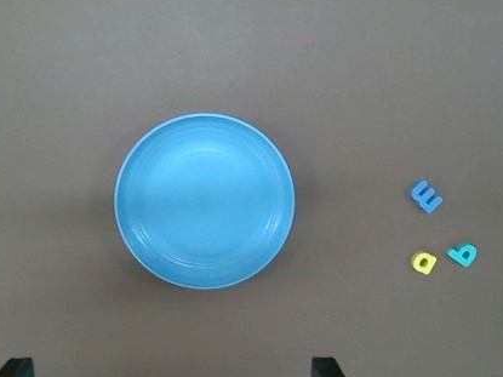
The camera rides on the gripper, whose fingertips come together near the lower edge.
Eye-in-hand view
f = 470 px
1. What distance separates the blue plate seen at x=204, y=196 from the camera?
Approximately 0.535 m.
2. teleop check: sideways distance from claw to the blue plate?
Should be 0.010 m right.
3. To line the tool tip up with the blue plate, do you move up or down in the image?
It's up.
